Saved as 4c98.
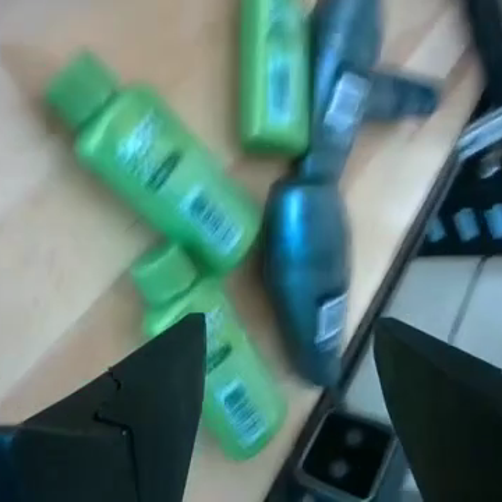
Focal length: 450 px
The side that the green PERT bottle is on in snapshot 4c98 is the left.
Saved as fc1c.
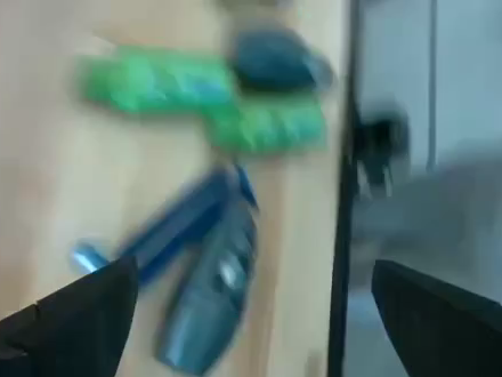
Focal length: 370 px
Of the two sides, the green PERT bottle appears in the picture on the left.
